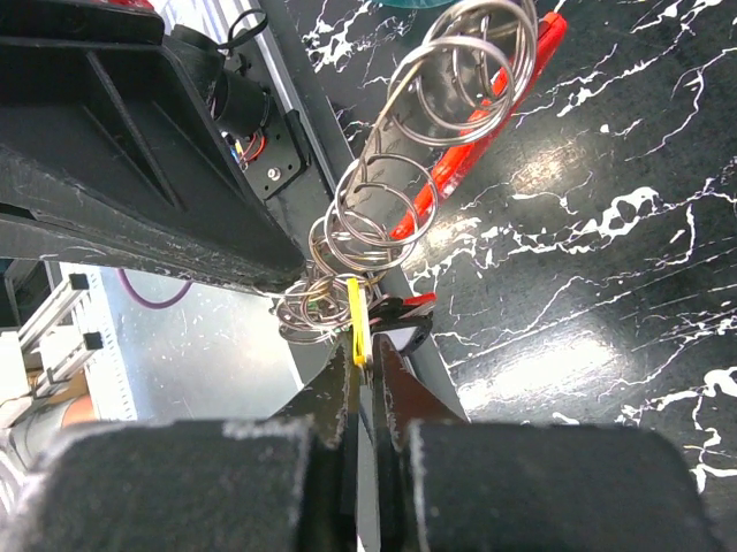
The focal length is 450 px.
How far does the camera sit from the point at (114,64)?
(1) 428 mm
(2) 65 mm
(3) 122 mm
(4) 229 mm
3
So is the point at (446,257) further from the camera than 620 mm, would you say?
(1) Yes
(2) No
2
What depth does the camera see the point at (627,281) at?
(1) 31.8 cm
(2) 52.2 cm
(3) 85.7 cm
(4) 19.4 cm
1
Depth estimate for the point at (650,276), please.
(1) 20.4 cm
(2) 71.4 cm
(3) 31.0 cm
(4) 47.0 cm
3
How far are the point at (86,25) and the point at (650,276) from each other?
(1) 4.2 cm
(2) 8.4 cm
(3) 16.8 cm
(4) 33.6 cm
4
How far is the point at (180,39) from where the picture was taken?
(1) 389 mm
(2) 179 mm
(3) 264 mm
1
